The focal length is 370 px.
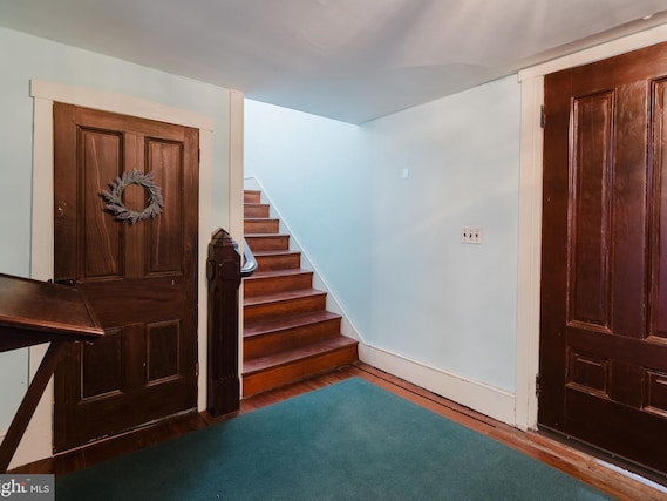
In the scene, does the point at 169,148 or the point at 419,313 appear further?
the point at 419,313

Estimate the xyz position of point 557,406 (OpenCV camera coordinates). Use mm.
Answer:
(1340, 932, 2152)

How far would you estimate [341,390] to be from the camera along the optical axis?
9.34ft

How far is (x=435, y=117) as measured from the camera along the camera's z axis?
2.79m

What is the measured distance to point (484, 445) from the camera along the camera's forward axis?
210cm

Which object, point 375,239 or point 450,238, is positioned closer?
point 450,238

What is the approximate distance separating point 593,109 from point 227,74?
2170 millimetres

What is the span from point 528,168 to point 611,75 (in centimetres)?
60

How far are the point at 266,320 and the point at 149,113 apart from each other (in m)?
1.92

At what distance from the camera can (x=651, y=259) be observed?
71.0 inches

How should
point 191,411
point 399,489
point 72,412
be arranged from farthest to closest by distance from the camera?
point 191,411
point 72,412
point 399,489

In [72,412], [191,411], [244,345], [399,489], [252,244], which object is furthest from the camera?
[252,244]

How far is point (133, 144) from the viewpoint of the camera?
226 cm

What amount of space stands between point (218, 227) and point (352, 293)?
1513mm

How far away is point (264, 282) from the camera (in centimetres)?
363

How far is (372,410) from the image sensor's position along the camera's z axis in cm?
253

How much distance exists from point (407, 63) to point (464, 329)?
71.3 inches

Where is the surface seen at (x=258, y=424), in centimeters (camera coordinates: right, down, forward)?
(-48, 111, 239)

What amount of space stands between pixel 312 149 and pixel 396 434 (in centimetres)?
291

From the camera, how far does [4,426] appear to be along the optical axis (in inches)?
78.2

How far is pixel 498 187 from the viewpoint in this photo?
240cm

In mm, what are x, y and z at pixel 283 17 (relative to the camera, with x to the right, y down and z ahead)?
(-232, -1084, 1726)
